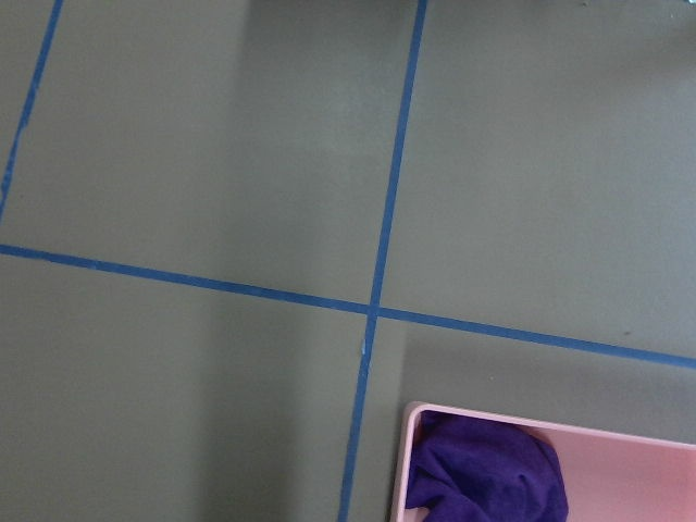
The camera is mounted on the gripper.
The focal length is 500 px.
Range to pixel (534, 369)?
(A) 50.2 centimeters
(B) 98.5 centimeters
A
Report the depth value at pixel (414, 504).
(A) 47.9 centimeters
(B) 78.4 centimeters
A
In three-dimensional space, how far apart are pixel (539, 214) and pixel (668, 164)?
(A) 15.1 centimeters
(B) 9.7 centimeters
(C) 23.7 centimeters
A
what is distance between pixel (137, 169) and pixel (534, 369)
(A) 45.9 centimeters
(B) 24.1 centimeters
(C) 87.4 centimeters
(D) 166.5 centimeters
A
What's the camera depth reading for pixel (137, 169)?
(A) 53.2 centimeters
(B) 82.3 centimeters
A
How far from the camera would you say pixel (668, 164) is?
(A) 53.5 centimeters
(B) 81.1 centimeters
A
